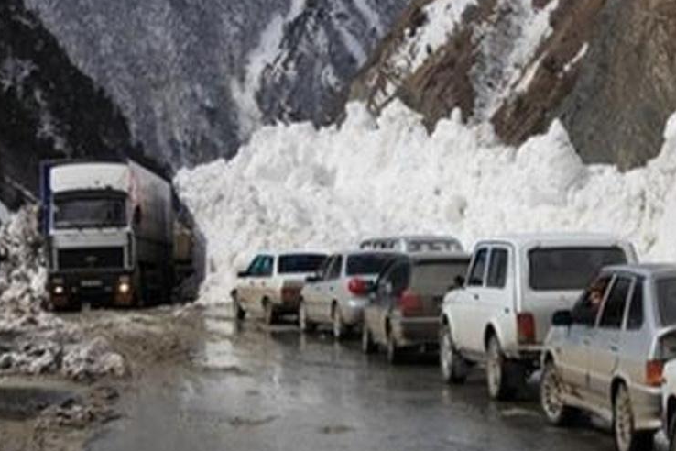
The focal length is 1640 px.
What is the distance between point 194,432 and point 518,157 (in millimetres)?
27407

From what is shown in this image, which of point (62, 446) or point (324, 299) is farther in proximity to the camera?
point (324, 299)

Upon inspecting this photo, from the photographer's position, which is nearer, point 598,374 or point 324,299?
point 598,374

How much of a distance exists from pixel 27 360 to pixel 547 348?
920cm

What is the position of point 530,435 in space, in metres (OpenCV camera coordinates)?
(1.73, 1.89, 14.77)

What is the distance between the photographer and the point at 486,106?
7023 cm

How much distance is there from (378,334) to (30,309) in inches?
733

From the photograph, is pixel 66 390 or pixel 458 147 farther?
pixel 458 147

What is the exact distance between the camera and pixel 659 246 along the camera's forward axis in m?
28.5

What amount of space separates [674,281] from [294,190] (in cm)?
4220

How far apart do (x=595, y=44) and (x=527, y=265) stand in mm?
30567

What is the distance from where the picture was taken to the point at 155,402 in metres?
18.2

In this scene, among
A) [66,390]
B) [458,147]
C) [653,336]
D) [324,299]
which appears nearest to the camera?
[653,336]

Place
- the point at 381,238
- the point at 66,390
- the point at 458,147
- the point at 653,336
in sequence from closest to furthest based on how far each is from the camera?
the point at 653,336, the point at 66,390, the point at 381,238, the point at 458,147

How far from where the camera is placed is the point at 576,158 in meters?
40.1

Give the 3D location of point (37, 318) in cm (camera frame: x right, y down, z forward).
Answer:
(-643, 199, 3522)

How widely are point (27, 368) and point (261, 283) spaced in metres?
13.6

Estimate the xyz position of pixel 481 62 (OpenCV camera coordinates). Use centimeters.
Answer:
(626, -710, 7172)

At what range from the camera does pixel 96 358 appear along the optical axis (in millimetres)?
22540

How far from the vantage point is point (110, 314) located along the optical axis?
3965cm

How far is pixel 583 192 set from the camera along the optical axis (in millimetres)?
34207

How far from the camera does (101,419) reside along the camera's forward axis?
16424 millimetres

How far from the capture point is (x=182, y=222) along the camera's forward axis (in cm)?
5404
